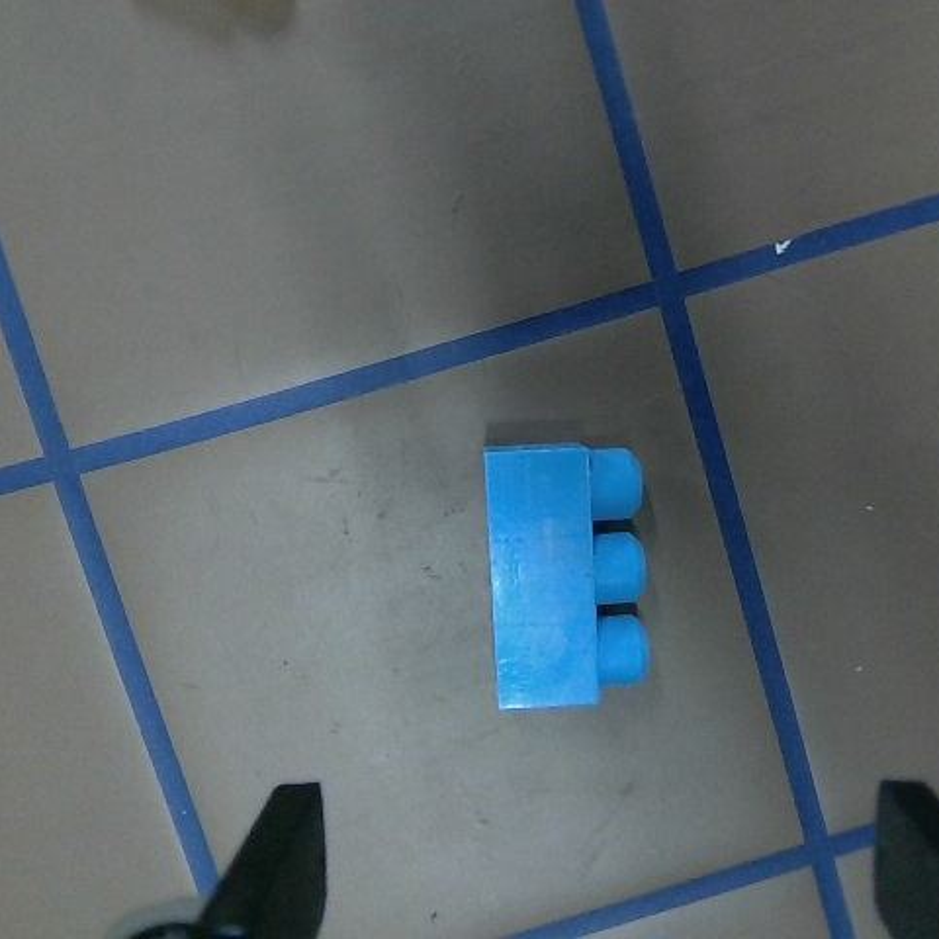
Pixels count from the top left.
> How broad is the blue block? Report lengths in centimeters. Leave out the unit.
6
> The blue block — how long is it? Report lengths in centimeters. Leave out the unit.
10
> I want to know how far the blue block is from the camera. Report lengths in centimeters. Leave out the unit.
33
